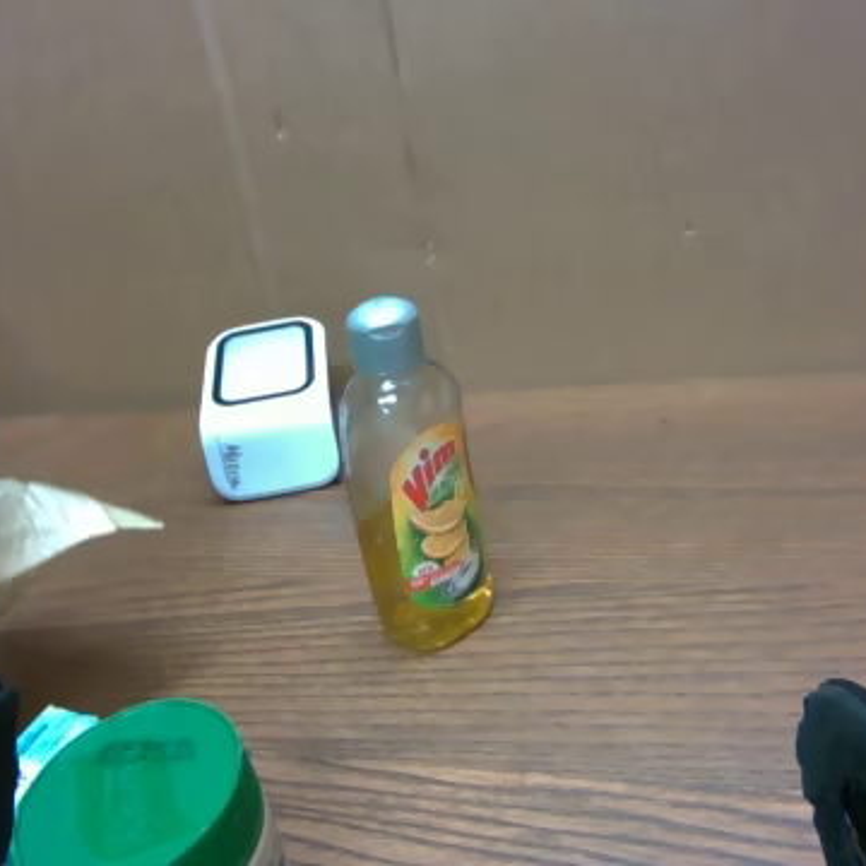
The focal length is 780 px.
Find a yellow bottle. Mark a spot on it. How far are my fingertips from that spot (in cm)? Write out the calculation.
Where the fingertips would meet: pixel (426, 716), depth ≈ 9.5 cm
Yellow bottle: pixel (400, 410), depth ≈ 33.0 cm
Forward = object depth − fingertip depth = 33.0 − 9.5 = 23.5 cm
Right of the fingertips ≈ -1.1 cm
Down from the fingertips ≈ -4.3 cm
Straight-line distance = √(forward² + right² + down²) = √(23.5² + (-1.1)² + (-4.3)²) = 23.9 cm
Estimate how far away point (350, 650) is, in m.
0.381
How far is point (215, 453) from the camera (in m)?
0.520
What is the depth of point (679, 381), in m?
0.597
